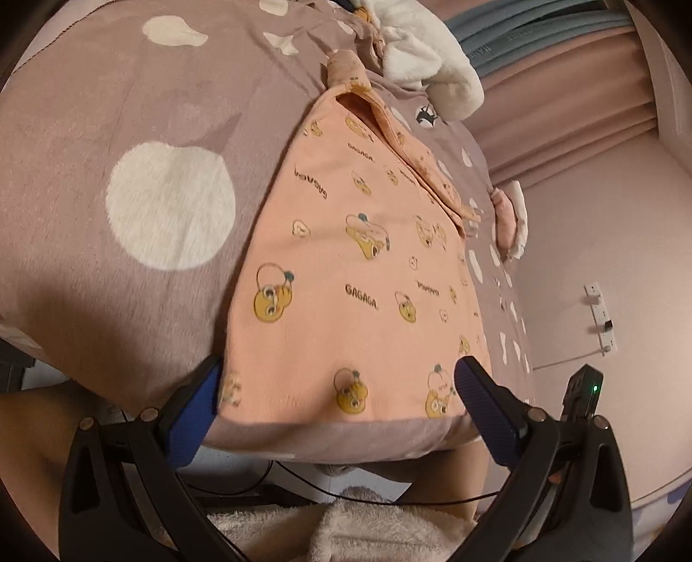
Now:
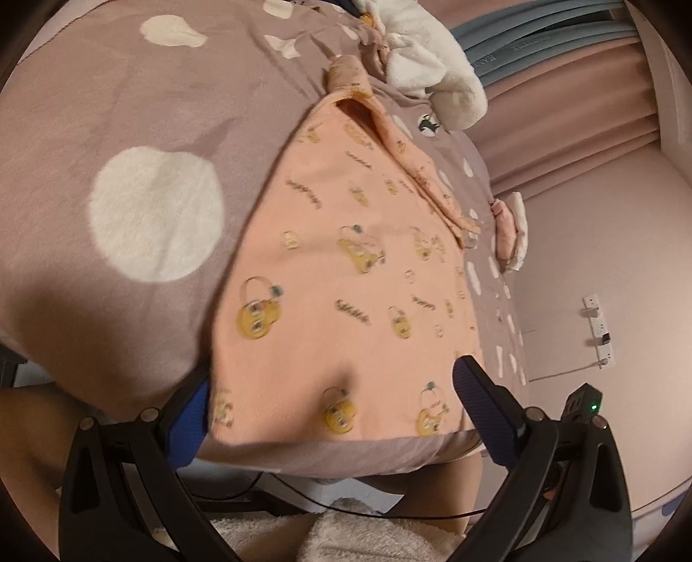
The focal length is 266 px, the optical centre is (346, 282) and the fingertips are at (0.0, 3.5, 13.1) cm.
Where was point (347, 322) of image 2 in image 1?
[356, 306]
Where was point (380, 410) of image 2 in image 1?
[390, 391]
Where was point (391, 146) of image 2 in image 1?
[391, 138]
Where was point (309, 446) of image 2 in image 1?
[322, 428]
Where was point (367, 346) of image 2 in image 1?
[376, 329]
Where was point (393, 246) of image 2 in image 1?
[397, 234]
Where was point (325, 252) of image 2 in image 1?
[332, 239]
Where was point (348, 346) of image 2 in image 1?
[358, 330]
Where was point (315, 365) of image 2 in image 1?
[326, 347]
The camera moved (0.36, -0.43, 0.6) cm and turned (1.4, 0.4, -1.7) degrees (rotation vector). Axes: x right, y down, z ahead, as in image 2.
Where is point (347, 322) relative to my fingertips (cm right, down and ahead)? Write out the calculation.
In image 1: (356, 306)
Lens distortion: small
With the camera's turn undone = (356, 306) rotated by (-1.4, -0.4, 1.7) degrees = (353, 313)
Parallax in y = 313 - 322 = -9 px, too small to triangulate
Depth by eye ≈ 14.6 cm
Right of the camera = (x - centre x) * depth / focal length = (347 - 346) * 14.6 / 266 = 0.1 cm
Down from the camera = (y - centre y) * depth / focal length = (322 - 282) * 14.6 / 266 = 2.2 cm
From the fingertips = (right, down, depth) - fingertips = (0.1, 2.2, 14.6) - (0.0, 3.5, 13.1) = (0.1, -1.3, 1.5) cm
Between the fingers? no
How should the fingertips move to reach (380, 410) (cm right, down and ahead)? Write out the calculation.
In image 1: (390, 391)
Lens distortion: too large to triangulate
Depth by eye ≈ 14.3 cm
Right of the camera ≈ 2.0 cm
Down from the camera ≈ 7.5 cm
From the fingertips = (right, down, depth) - fingertips = (2.0, 7.5, 14.3) - (0.0, 3.5, 13.1) = (2.0, 4.0, 1.2) cm
Between the fingers? no
